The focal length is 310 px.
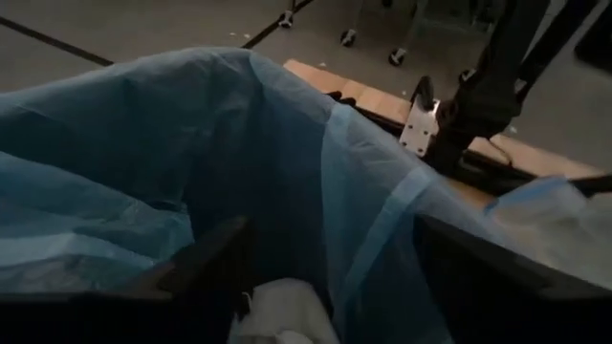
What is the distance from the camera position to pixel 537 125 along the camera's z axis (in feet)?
7.20

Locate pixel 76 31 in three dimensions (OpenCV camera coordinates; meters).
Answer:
(-1.740, -1.079, 2.294)

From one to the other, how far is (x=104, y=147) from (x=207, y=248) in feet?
0.46

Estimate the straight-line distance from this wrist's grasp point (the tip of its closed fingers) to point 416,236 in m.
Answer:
0.03

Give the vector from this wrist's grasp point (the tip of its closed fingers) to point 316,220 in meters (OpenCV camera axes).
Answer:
(-0.004, 0.014, 0.114)

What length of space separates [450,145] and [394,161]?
43.1 centimetres

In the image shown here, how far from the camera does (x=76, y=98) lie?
159mm

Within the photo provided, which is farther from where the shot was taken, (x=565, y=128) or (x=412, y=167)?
(x=565, y=128)

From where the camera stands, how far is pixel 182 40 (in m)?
2.39

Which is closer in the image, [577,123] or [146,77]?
[146,77]

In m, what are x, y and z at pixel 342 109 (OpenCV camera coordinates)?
(0.019, -0.036, 0.171)

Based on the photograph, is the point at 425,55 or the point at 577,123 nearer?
the point at 577,123

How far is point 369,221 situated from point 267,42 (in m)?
2.65

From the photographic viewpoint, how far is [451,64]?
270.5 cm

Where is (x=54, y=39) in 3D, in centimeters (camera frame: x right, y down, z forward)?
(-181.2, -96.5, 218.3)

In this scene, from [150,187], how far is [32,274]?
0.340 feet

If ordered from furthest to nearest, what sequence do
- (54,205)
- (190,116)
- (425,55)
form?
1. (425,55)
2. (190,116)
3. (54,205)

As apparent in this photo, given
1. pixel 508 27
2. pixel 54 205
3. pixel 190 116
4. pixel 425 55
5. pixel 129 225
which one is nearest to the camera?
pixel 54 205

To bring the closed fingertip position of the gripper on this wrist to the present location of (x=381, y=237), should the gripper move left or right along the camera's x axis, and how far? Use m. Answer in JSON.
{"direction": "right", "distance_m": 0.028}

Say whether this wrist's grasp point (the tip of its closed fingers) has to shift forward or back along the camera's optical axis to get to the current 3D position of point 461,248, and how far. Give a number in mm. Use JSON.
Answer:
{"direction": "back", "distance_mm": 29}

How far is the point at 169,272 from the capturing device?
0.213 feet

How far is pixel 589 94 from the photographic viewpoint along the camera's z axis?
8.465 feet

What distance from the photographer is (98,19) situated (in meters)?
2.44

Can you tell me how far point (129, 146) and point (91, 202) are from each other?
43 mm

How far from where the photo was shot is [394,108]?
65.7cm

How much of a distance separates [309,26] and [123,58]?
1569mm

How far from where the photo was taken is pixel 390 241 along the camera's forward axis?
159 mm
